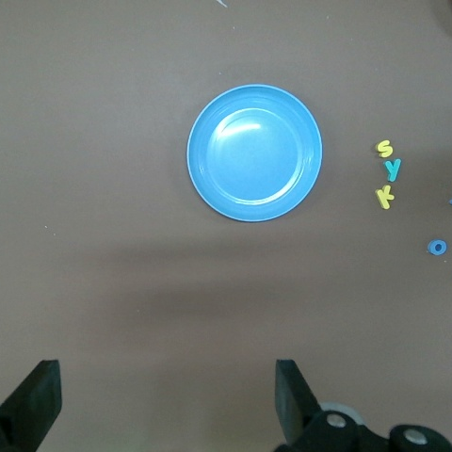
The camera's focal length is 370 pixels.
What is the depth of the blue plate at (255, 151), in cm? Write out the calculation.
Real span ≈ 19.6 cm
Opposite edges: (254, 85), (254, 220)
Span in pixels = 220 − 85 = 135 px
Depth = focal length × real span / span in pixels = 370 × 19.6 / 135 = 53.7 cm
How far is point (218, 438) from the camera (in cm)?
64.6
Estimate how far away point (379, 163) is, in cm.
55.6
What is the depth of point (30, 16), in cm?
52.4
